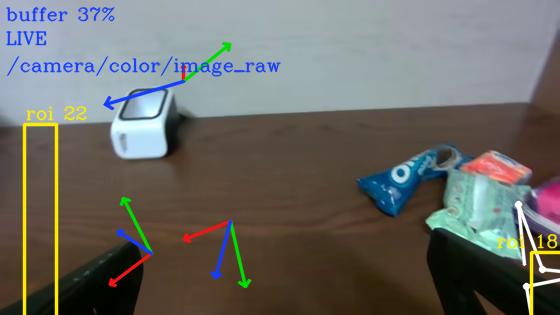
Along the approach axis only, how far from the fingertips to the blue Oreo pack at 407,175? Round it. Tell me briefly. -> The blue Oreo pack at 407,175: 24 cm.
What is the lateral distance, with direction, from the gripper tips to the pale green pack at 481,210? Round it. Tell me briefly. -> 21 cm right, roughly.
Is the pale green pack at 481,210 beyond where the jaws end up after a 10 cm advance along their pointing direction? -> Yes.
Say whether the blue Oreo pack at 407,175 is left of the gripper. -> No.
